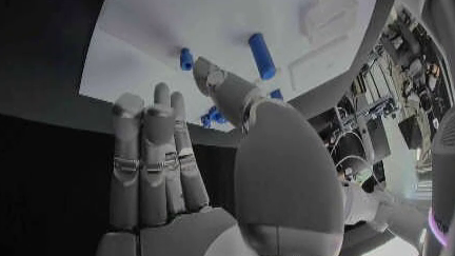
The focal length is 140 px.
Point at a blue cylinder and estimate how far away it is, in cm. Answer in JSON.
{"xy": [265, 65], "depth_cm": 11.9}
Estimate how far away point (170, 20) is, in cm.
10.2
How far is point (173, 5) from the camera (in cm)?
9.2
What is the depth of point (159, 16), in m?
0.095
